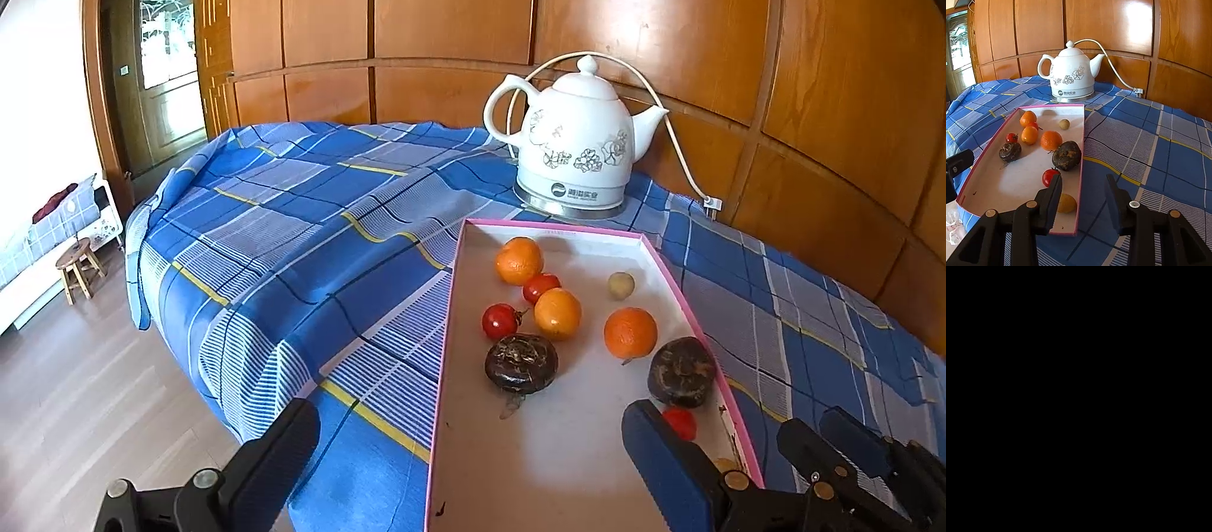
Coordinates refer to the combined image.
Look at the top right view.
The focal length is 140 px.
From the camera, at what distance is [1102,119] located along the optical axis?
34.7cm

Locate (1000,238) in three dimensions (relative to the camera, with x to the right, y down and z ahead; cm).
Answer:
(-4.5, 5.8, 5.3)

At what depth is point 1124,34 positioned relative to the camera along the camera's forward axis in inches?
15.94

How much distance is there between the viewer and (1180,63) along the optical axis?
34.8 centimetres

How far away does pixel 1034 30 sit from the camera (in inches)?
22.64

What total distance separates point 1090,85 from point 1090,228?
401mm

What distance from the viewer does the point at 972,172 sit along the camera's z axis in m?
0.185

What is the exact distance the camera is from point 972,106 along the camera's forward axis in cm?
52.8

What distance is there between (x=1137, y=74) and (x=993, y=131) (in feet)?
1.704

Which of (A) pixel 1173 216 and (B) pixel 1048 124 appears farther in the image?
(B) pixel 1048 124

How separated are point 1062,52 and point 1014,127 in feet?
0.912

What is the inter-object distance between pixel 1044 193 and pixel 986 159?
211mm

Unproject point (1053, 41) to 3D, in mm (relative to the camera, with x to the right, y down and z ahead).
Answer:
(-128, -450, 574)

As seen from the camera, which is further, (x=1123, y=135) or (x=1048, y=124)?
(x=1048, y=124)

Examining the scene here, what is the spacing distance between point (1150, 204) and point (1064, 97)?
1.254 ft

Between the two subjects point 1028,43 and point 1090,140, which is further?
point 1028,43

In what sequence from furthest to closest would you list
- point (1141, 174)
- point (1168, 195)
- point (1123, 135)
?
1. point (1123, 135)
2. point (1141, 174)
3. point (1168, 195)

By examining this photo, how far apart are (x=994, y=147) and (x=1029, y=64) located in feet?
2.148

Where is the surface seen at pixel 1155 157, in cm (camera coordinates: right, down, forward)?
(15.1, 4.7, 24.4)

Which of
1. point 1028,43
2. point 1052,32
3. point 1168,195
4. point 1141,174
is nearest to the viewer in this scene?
point 1168,195

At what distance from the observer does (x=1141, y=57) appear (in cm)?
42.9

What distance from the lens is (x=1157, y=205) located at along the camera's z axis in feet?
0.535

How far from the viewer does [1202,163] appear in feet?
0.715
